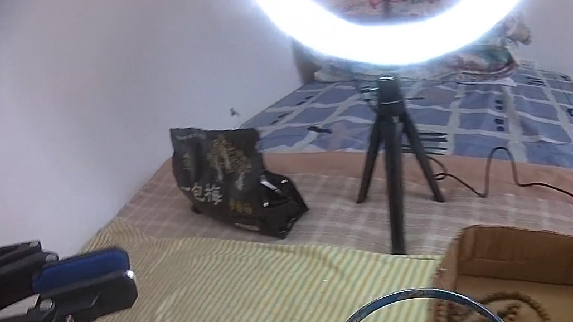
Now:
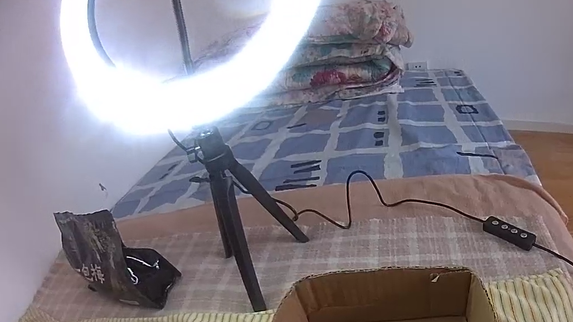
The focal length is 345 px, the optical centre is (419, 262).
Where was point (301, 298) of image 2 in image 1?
[461, 244]
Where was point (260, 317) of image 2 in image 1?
[401, 260]
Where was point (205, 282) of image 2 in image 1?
[337, 221]
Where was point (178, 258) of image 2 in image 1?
[305, 195]
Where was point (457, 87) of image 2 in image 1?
[566, 91]
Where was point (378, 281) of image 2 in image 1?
[535, 241]
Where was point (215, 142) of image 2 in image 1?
[393, 88]
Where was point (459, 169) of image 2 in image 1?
out of view
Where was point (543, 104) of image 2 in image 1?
out of view
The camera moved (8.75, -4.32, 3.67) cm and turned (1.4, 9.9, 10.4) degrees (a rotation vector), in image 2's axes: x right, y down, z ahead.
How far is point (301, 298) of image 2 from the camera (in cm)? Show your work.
Same point in image 1: (461, 244)
Lens distortion: too large to triangulate
Depth by eye ≈ 29.6 cm
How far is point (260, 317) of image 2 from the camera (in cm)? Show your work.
Same point in image 1: (401, 260)
Lens distortion: too large to triangulate
Depth by eye ≈ 33.9 cm
